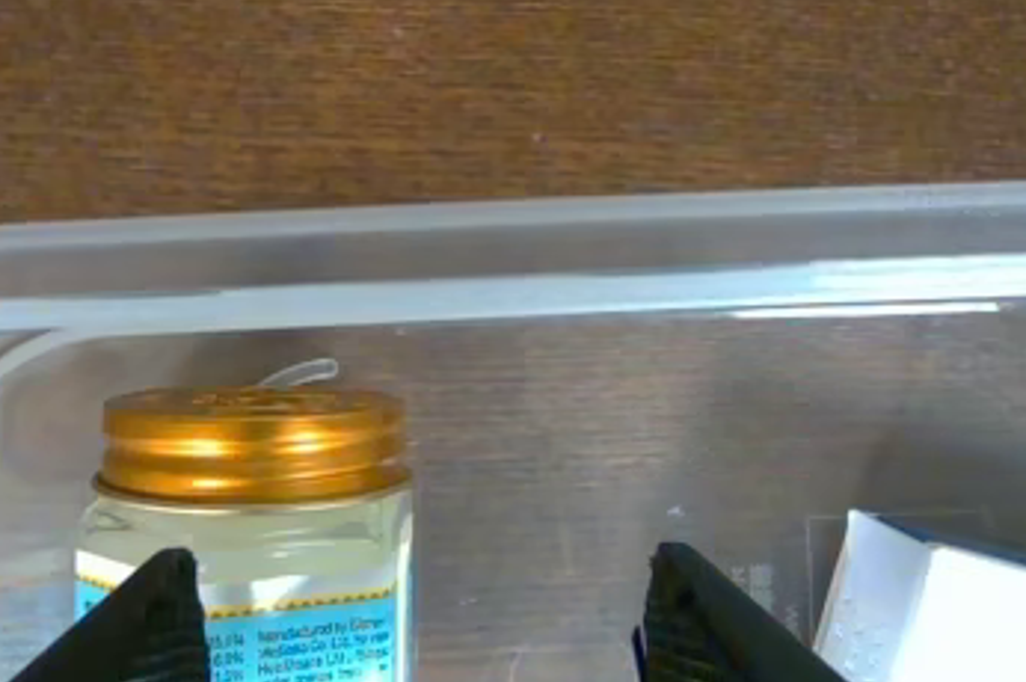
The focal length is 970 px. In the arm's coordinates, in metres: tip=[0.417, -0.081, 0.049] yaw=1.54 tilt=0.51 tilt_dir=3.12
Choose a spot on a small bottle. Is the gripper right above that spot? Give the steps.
Small bottle: pixel (256, 475)
Where the gripper would land: (429, 543)
Offset right in the picture ≈ -0.019 m
Offset up in the picture ≈ 0.009 m
Picture right, in the arm's axes = (cos(yaw), sin(yaw)) = (cos(1.54), sin(1.54)) = (0.031, 1.000)
Picture up, in the arm's axes = (-sin(yaw), cos(yaw)) = (-1.000, 0.031)
Move = offset right · picture right + offset up · picture up = -0.019 · (0.031, 1.000) + 0.009 · (-1.000, 0.031) = (-0.010, -0.019) m
New position = tip + move = (0.417, -0.081) + (-0.010, -0.019) = (0.407, -0.100) m
Distance to move = √((-0.010)² + (-0.019)²) = 0.021 m
Lined up (within 0.02 m)? 0.021 ≥ 0.02, so no
